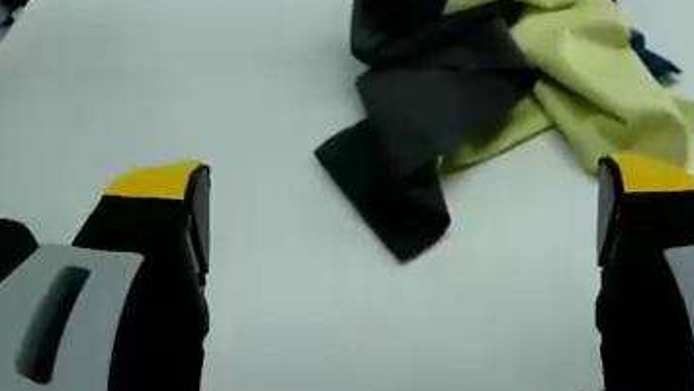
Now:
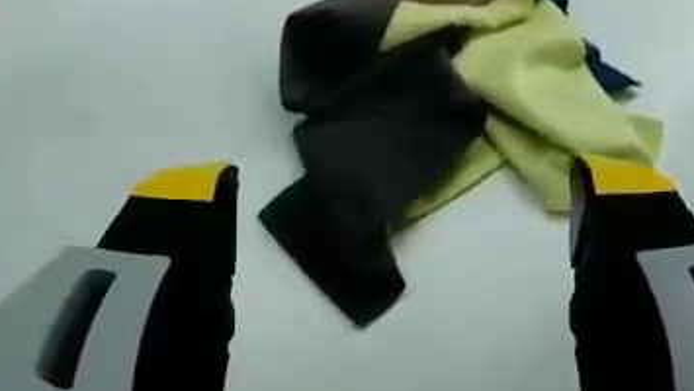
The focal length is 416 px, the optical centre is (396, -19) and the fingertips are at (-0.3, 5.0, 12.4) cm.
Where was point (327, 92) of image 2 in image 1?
[394, 44]
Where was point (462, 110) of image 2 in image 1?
[515, 71]
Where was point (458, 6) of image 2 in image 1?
out of view
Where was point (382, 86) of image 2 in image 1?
[443, 45]
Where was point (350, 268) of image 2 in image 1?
[401, 203]
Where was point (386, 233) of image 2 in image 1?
[438, 169]
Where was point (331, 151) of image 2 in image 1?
[390, 99]
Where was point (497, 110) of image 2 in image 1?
[547, 76]
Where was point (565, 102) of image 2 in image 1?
[611, 75]
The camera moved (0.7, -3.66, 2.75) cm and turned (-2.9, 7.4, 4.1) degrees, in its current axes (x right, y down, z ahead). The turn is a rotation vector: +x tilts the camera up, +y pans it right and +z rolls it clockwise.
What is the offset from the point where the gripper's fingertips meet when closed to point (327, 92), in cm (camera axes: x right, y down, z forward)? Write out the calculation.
In image 1: (394, 44)
Lens distortion: small
Corrected for the turn = (394, 44) rotated by (2.9, -7.4, -4.1) degrees = (344, 25)
Disparity in y = 25 − 92 = -67 px
Pixels from centre = 25 − (-19) = 44 px
Depth = (focal length × move down − pixels from centre × move ahead) ÷ disparity = (416 × (-3.66) − 44 × 2.75) ÷ (-67) = (-1522.56 − 121) ÷ (-67) = -1643.56 ÷ (-67) = 24.5 cm
Right of the camera ≈ -4.2 cm
Down from the camera ≈ 6.8 cm
Offset = (right, down, depth) − fingertips = (-4.2, 6.8, 24.5) − (-0.3, 5.0, 12.4) = (-3.9, 1.8, 12.1) cm
Would closing now pinch that exact spot? no
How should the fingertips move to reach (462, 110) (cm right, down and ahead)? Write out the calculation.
In image 1: (515, 71)
Lens distortion: small
Corrected for the turn = (515, 71) rotated by (2.9, -7.4, -4.1) degrees = (463, 40)
Disparity in y = 40 − 110 = -70 px
Pixels from centre = 40 − (-19) = 59 px
Depth = (focal length × move down − pixels from centre × move ahead) ÷ disparity = (416 × (-3.66) − 59 × 2.75) ÷ (-70) = (-1522.56 − 162.25) ÷ (-70) = -1684.81 ÷ (-70) = 24.1 cm
Right of the camera ≈ 4.0 cm
Down from the camera ≈ 7.8 cm
Offset = (right, down, depth) − fingertips = (4.0, 7.8, 24.1) − (-0.3, 5.0, 12.4) = (4.3, 2.8, 11.7) cm
Would closing now pinch that exact spot? no
